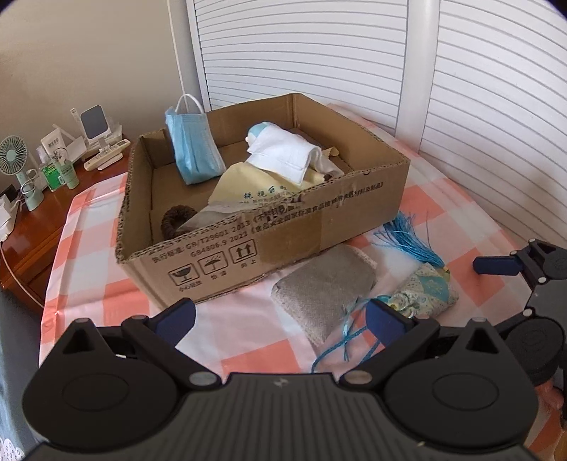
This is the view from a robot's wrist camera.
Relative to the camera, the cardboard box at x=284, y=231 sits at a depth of 20.1 cm.
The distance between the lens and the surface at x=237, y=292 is 22.6 cm.
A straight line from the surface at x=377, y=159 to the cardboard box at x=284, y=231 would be 13.4 cm long.
